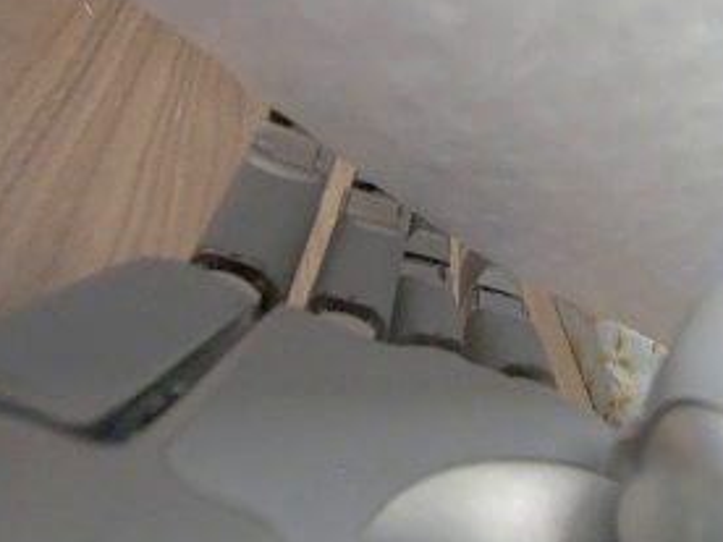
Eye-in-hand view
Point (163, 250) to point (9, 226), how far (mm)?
50
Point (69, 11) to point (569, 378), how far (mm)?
463
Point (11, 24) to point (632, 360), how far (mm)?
509
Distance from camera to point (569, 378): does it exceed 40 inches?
Nope
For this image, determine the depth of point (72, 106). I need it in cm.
24
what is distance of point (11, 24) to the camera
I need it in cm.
24
